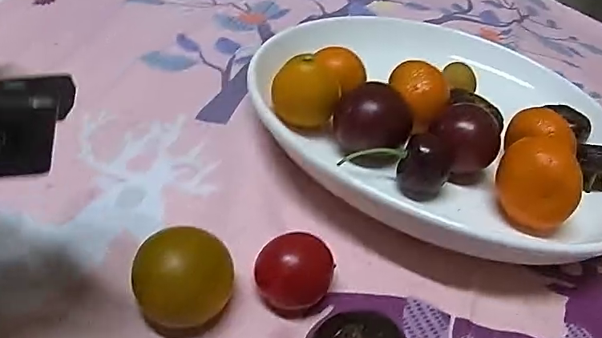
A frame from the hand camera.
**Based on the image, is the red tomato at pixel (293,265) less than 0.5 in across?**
no

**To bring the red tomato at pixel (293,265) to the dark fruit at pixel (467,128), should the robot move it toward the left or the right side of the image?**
right

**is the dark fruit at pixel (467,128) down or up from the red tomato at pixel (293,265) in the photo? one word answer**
up

